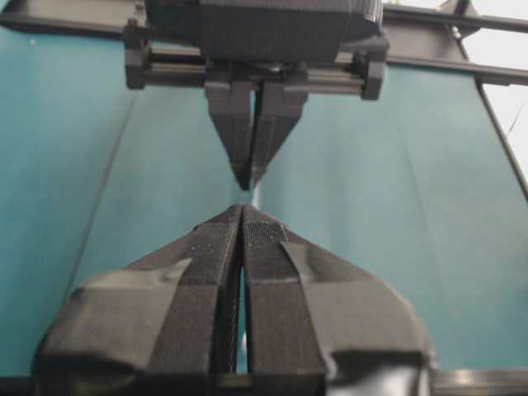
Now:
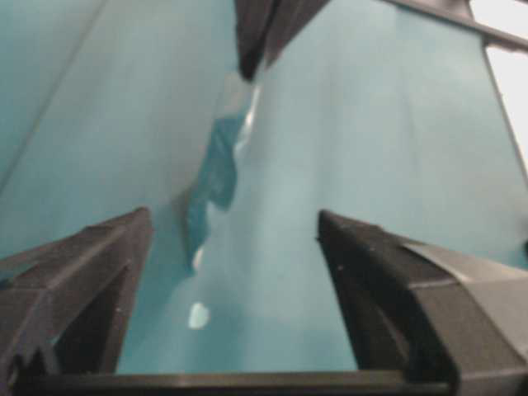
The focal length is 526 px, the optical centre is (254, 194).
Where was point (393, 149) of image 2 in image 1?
[400, 205]
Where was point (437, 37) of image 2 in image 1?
[432, 86]
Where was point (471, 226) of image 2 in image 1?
[483, 266]
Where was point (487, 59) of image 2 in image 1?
[485, 97]
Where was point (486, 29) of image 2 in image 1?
[479, 68]
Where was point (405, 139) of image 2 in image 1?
[410, 193]
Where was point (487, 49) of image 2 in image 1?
[483, 86]
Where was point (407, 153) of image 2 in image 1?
[413, 207]
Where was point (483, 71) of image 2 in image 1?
[480, 110]
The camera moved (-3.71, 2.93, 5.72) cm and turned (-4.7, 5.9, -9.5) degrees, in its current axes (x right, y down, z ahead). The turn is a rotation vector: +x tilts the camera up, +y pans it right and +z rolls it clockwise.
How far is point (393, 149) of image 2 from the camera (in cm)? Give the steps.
In image 1: (400, 205)
Lens distortion: small
Corrected for the turn = (400, 205) rotated by (4.7, -5.9, 9.5) degrees = (343, 181)
Shift in x = 343 - 393 = -50 px
Pixels from centre = 343 - 254 = 89 px
Depth = (focal length × move right - pixels from centre × move ahead) / shift = (526 × (-3.71) - 89 × 5.72) / (-50) = (-1951.46 - 509.08) / (-50) = -2460.54 / (-50) = 49.2 cm
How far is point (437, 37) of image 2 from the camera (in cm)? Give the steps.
In image 1: (432, 86)
Lens distortion: small
Corrected for the turn = (432, 86) rotated by (4.7, -5.9, 9.5) degrees = (395, 71)
Shift in x = 395 - 437 = -42 px
Pixels from centre = 395 - 254 = 141 px
Depth = (focal length × move right - pixels from centre × move ahead) / shift = (526 × (-3.71) - 141 × 5.72) / (-42) = (-1951.46 - 806.52) / (-42) = -2757.98 / (-42) = 65.7 cm
